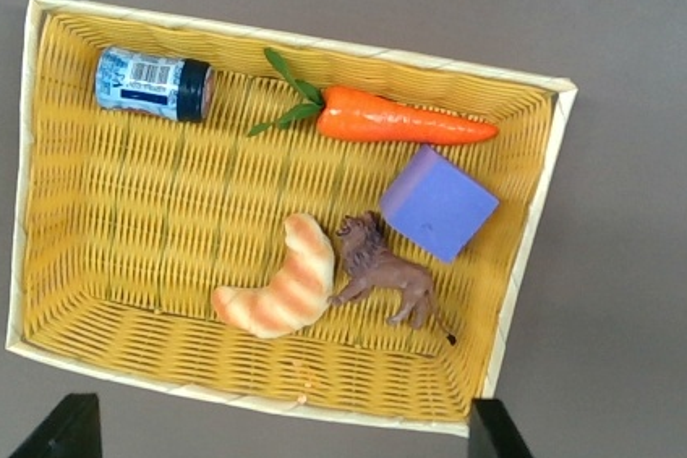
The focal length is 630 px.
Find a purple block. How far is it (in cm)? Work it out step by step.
Pixel: (431, 204)
Endpoints: (398, 175), (471, 234)
Size in the image = sqrt((471 - 398)^2 + (234 - 175)^2) = 94 px
Real size: about 7.3 cm
Distance = focal length * real size / size in the image = 630 * 7.3 / 94 = 48.9 cm
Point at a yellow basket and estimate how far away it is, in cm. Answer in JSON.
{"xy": [146, 212], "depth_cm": 53.2}
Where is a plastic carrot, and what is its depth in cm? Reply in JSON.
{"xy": [352, 115], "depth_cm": 47.8}
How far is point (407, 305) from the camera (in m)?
0.518
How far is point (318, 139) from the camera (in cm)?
51.6
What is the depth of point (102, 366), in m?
0.494
